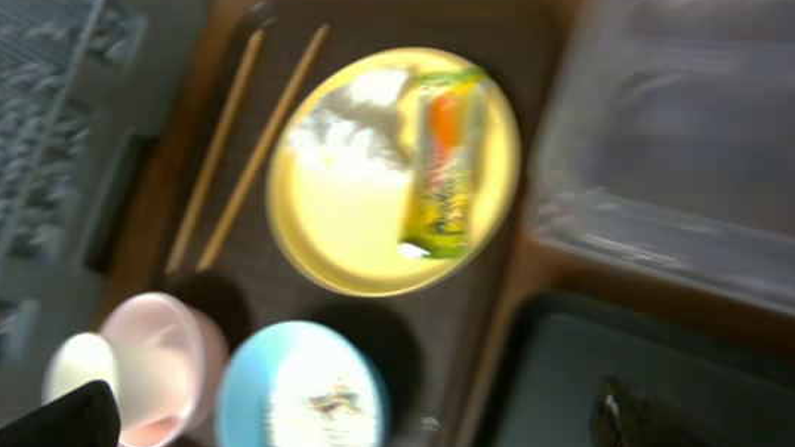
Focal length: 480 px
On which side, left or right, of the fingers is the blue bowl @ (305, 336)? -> left
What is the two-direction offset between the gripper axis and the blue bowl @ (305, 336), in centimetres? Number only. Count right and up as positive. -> [-2.8, -12.1]
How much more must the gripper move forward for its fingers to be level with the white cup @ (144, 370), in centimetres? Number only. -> 23.3
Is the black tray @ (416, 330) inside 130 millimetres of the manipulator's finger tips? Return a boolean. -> false
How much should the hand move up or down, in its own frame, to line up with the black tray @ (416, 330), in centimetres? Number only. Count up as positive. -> -11.8
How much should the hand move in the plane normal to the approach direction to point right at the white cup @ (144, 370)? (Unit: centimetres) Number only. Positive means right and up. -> [-16.2, -17.9]
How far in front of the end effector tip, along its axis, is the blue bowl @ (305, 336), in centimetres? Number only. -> 19.9
